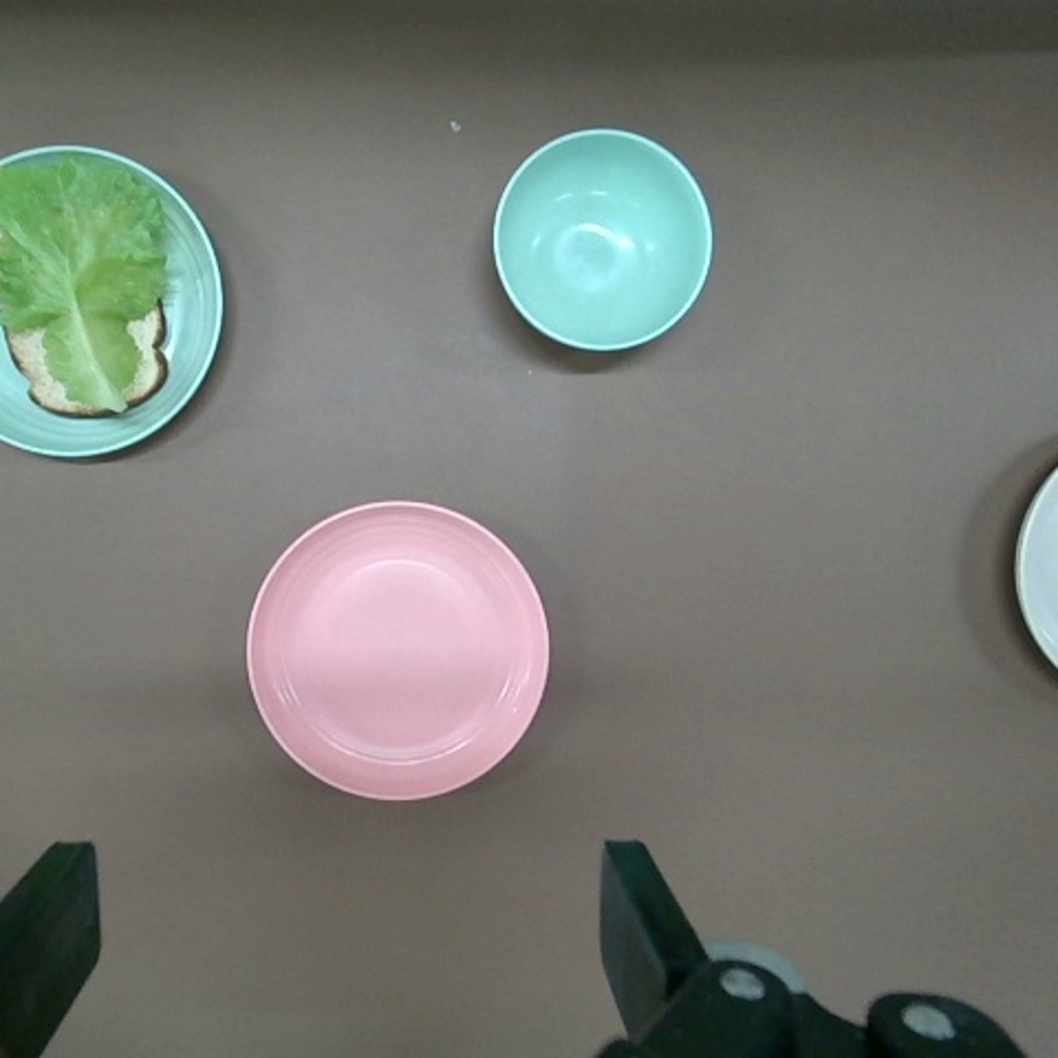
Determine the physical width of the pink plate at pixel column 395, row 638.
196 millimetres
Determine the physical width of the green bowl at pixel column 602, row 232.
134 millimetres
So how far away from us is the green bowl at pixel column 602, row 232 in this picture?
560 millimetres
